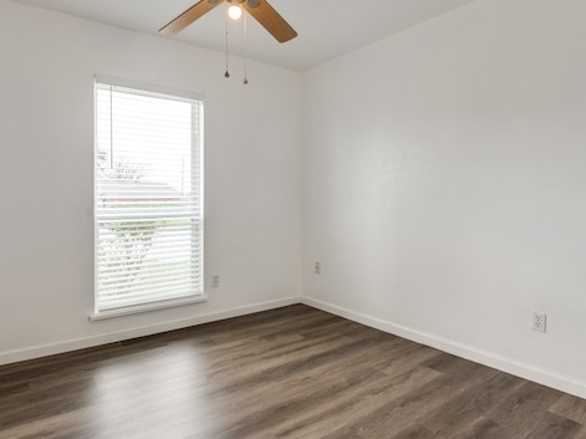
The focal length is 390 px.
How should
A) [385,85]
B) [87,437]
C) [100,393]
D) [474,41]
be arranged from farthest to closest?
[385,85]
[474,41]
[100,393]
[87,437]

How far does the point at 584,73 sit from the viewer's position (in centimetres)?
241

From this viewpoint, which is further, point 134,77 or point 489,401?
point 134,77

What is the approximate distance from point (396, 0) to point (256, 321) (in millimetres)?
2980

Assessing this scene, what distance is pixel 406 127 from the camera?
3.40 m

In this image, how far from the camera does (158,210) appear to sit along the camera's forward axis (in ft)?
11.3

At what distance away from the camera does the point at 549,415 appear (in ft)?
7.39

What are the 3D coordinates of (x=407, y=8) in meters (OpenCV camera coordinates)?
(0.85, -1.58, 2.93)

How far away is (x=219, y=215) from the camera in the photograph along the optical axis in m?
3.84

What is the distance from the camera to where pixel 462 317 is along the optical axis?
3058 mm

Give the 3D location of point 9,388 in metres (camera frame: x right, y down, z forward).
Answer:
(-1.80, 1.07, 2.43)

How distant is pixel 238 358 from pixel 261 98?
8.53ft

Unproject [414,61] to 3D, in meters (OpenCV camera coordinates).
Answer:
(1.02, -1.32, 3.30)

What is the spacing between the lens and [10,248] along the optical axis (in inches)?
109

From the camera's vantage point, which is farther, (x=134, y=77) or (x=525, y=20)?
(x=134, y=77)

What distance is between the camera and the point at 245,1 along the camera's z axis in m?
2.09

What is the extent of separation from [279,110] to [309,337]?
239 centimetres

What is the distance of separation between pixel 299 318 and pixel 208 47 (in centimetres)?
277

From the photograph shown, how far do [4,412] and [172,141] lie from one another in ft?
7.58

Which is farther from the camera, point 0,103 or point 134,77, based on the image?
point 134,77

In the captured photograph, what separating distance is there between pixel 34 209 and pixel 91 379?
1320 mm

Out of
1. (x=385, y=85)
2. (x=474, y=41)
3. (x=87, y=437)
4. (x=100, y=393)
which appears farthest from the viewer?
(x=385, y=85)

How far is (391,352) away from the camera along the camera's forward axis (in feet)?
10.2
